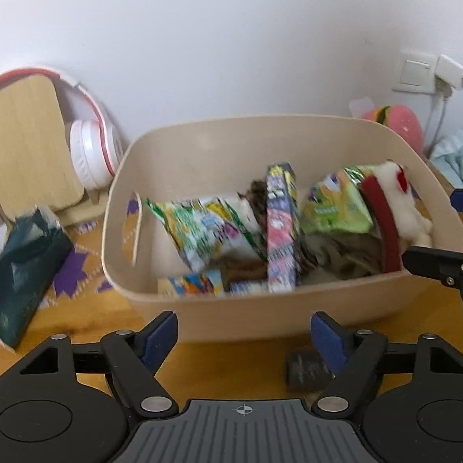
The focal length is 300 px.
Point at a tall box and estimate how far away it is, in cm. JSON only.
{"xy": [280, 228], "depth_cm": 28.7}
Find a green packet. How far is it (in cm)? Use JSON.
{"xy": [334, 202], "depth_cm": 30.5}
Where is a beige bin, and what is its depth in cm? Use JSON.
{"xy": [443, 208], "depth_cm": 25.5}
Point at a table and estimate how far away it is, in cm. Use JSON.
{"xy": [230, 364], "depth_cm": 28.3}
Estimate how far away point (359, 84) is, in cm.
45.5
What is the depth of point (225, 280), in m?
0.302
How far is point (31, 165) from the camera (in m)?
0.302
